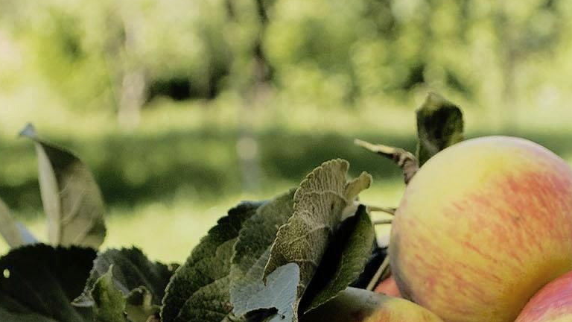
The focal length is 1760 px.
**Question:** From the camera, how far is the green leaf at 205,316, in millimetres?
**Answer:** About 558 millimetres.

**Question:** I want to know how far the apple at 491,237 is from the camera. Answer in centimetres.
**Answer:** About 56.1 centimetres.

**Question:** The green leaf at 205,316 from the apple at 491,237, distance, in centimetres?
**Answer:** About 9.4 centimetres.

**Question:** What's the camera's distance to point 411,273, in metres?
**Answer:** About 0.580 metres.

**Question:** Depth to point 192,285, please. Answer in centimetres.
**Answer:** About 55.9 centimetres.

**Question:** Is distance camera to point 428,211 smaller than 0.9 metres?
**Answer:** Yes.

